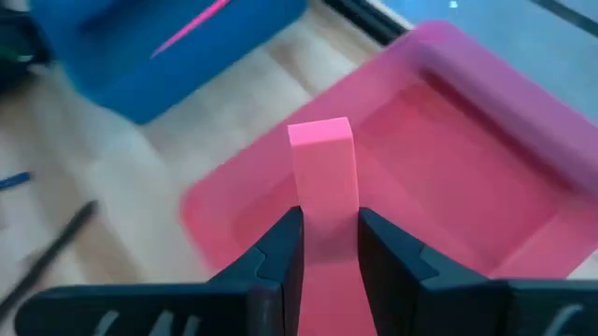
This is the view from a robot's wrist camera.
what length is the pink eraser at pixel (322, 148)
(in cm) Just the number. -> 4.8
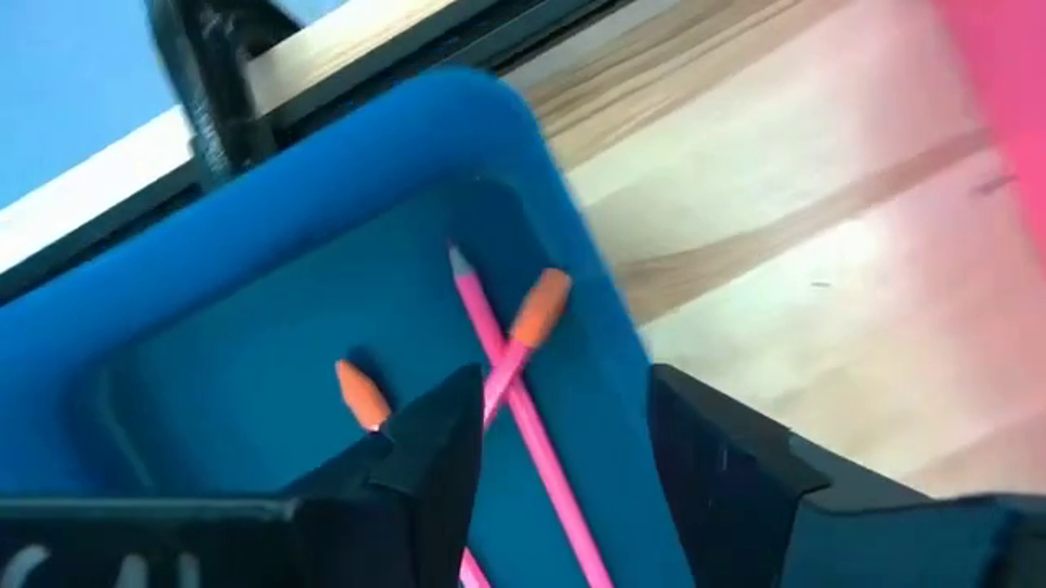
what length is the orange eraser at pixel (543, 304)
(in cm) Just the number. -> 2.6
